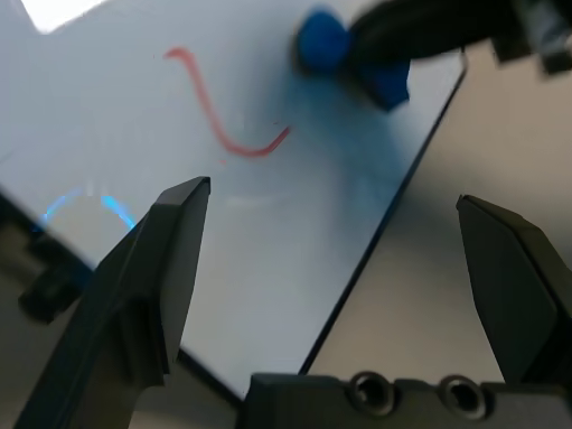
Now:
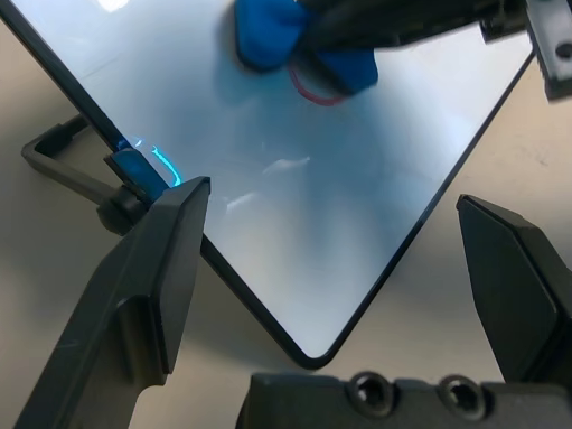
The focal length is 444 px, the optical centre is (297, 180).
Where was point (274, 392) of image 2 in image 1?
on the gripper
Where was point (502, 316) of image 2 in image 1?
on the gripper
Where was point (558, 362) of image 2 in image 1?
on the gripper
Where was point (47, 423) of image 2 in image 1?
on the gripper
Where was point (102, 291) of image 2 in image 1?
on the gripper
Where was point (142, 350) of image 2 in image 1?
on the gripper
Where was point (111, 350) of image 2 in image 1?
on the gripper
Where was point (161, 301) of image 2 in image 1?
on the gripper
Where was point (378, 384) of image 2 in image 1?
on the gripper
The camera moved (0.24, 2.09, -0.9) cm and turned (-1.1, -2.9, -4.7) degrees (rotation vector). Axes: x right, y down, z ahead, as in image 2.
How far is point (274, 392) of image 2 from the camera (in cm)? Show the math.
In image 1: it moves with the camera, so can't triangulate
Depth ~ 5.8 cm
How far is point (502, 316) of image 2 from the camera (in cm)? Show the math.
In image 1: it moves with the camera, so can't triangulate
Depth ~ 9.7 cm
